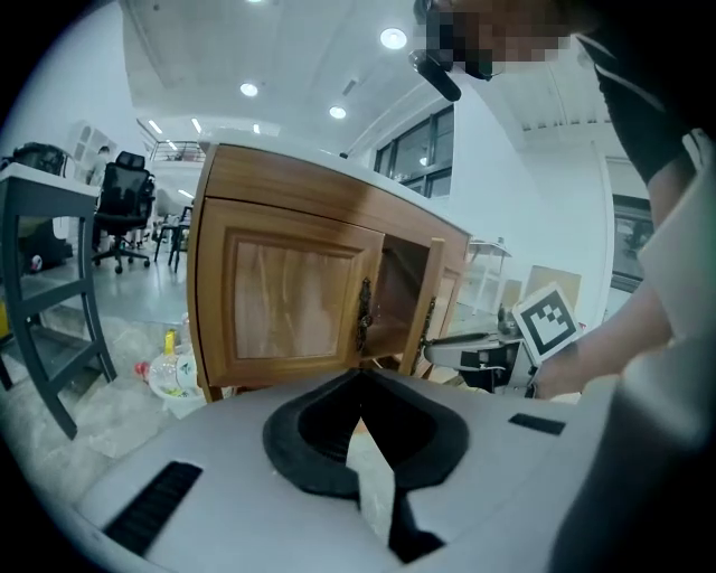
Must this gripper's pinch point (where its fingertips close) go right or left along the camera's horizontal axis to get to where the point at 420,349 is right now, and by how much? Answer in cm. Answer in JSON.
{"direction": "right", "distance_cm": 8.0}

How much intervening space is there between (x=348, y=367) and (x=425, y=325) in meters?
0.18

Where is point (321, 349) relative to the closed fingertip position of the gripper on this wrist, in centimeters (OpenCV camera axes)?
(-7.5, 6.2, 17.8)

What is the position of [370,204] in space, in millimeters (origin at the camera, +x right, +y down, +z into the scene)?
(20, -133, 261)

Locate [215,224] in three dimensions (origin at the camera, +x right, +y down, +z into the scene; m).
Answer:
(-0.181, -0.077, 0.169)

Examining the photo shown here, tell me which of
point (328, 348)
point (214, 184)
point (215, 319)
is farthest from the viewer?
point (328, 348)

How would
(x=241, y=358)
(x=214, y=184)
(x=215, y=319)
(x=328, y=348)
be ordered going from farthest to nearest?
(x=328, y=348) → (x=241, y=358) → (x=215, y=319) → (x=214, y=184)

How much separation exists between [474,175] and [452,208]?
0.68m

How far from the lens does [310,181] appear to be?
0.21 metres

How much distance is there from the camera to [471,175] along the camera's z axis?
2179 millimetres

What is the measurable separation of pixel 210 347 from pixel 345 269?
0.24 m

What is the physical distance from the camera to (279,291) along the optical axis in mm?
234

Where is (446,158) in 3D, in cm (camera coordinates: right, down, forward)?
(184.4, -267.1, 281.9)

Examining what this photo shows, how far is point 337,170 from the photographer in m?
0.22

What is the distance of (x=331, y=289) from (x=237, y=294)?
14.1 centimetres

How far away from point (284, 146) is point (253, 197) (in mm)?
83

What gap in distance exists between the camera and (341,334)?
0.30m

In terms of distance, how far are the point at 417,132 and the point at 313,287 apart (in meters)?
5.53

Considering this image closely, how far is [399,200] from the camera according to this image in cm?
28.4

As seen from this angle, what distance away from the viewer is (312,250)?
241 mm

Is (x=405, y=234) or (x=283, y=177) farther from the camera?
(x=405, y=234)

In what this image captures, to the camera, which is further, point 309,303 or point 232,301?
point 309,303

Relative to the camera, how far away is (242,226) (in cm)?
18.7

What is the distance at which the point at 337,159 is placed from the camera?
21.6 cm

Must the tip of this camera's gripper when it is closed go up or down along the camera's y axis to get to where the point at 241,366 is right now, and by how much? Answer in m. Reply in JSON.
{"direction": "down", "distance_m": 0.079}

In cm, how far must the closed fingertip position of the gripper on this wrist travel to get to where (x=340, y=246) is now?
19.1

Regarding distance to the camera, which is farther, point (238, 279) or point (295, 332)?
point (295, 332)
